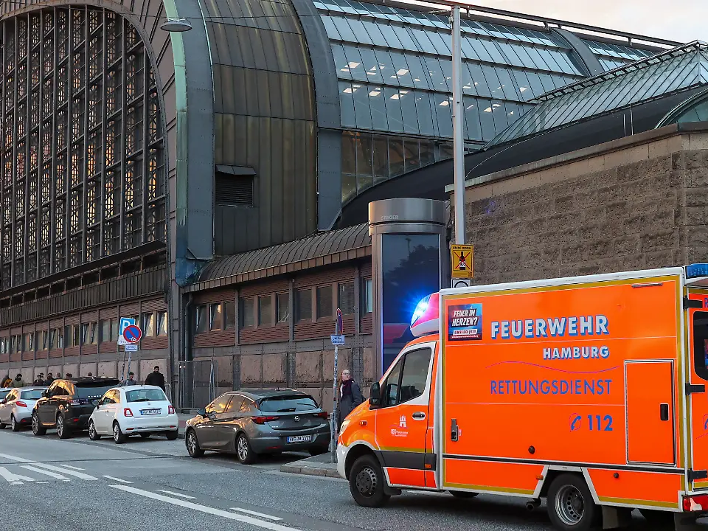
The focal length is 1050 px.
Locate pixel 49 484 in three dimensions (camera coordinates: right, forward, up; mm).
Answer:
(-5098, 17935, -3682)

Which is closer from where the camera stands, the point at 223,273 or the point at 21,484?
the point at 21,484

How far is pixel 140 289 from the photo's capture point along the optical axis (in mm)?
47792

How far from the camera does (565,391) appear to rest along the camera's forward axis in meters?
12.2

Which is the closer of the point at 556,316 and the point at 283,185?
the point at 556,316

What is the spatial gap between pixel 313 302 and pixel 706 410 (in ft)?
82.2

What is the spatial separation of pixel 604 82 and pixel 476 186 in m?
14.3

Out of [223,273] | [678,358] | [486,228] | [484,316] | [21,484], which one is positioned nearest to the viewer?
[678,358]

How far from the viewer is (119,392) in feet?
98.9

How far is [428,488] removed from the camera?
13.9 metres

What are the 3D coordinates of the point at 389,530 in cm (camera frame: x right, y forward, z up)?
(42, 1232, -310)

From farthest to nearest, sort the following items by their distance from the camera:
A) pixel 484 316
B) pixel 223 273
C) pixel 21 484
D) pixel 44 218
pixel 44 218, pixel 223 273, pixel 21 484, pixel 484 316

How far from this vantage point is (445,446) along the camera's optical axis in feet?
44.8

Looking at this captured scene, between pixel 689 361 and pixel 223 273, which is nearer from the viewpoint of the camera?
pixel 689 361

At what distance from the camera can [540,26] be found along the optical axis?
193 feet

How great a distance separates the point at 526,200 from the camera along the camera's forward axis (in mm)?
23825

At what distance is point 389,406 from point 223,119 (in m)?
30.7

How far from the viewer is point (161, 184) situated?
46.7 metres

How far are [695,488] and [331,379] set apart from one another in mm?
24094

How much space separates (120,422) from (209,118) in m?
17.7

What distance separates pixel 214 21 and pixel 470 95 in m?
12.8

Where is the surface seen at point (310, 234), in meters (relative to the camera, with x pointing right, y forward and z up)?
(-1.79, 43.95, 1.30)

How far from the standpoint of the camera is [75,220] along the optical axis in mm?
59272
